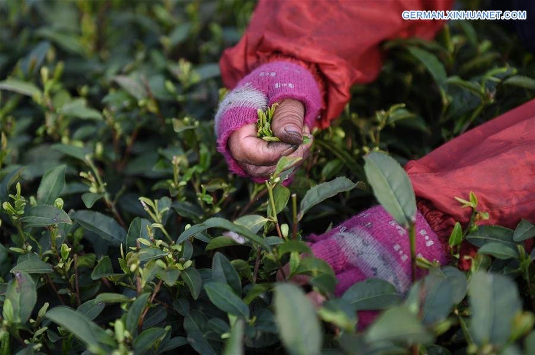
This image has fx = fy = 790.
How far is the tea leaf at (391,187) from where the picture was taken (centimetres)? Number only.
63.4
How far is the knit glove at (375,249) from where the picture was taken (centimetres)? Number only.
69.0
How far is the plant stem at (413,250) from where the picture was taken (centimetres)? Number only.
62.3
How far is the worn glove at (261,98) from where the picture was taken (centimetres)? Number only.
76.8
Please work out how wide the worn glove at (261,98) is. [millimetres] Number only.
92
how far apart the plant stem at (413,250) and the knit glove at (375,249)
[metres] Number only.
0.070
